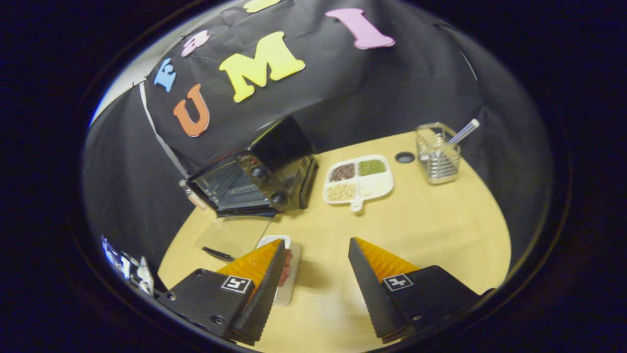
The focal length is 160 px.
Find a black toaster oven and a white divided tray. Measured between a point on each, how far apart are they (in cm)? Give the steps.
Black toaster oven: at (253, 180), depth ~ 29.6 cm
White divided tray: at (373, 185), depth ~ 31.6 cm
Difference in the image plane ~ 24.4 cm
Depth difference = 31.6 - 29.6 = 2.0 cm
Total distance = sqrt(difference in the image plane**2 + depth difference**2) = sqrt(24.4**2 + 2.0**2) = 24.5 cm
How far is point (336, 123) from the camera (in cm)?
57.5
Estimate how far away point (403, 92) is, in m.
0.438
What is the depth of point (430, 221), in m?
0.204
